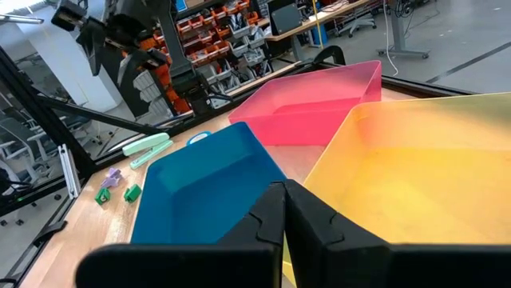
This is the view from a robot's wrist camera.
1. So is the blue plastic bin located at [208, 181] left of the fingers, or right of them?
left
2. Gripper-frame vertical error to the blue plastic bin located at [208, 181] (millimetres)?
down by 167 mm
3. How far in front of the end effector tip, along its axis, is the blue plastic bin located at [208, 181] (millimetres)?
318 mm
